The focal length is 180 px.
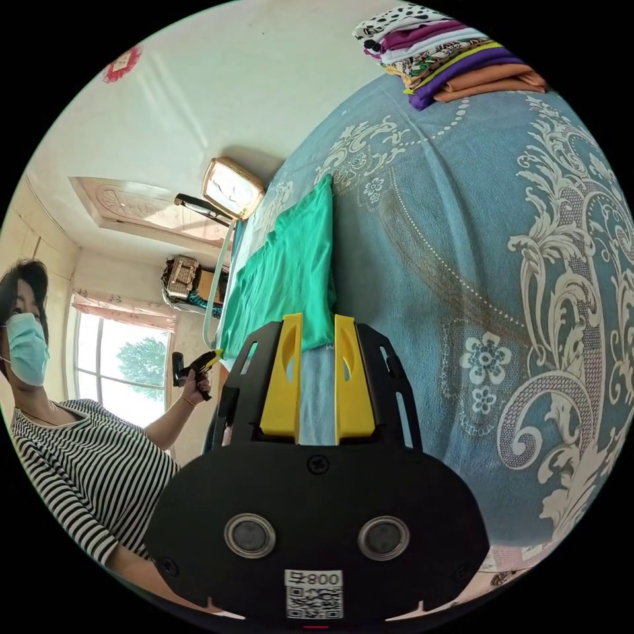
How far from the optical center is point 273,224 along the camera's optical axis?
59.5cm

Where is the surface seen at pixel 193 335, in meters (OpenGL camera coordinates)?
(-1.974, -0.199, -2.598)

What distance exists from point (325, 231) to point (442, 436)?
29.6cm

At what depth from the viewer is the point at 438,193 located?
0.490ft

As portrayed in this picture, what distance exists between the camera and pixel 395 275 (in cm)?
18.5

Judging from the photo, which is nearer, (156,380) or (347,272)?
(347,272)

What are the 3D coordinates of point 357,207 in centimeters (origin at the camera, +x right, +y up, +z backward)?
(6.7, 18.4, -25.8)

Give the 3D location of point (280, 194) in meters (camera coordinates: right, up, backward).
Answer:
(-0.139, 0.504, -0.621)

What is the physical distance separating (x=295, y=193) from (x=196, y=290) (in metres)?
2.19

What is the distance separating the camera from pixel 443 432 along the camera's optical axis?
111 millimetres

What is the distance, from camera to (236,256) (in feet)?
3.28

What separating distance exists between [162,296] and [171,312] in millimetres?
308

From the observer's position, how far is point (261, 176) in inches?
31.26

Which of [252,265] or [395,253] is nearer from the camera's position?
[395,253]

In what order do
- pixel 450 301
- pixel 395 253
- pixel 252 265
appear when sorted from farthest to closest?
pixel 252 265, pixel 395 253, pixel 450 301

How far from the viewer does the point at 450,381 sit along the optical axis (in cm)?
12.0

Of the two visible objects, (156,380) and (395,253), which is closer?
(395,253)

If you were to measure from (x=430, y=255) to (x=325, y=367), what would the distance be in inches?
7.05

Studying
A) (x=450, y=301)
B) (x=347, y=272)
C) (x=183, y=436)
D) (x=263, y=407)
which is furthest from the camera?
(x=183, y=436)

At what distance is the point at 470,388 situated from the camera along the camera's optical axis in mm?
106

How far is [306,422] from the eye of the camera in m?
0.24

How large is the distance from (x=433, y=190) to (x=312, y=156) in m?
0.53

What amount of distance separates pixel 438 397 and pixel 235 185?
1.18 metres
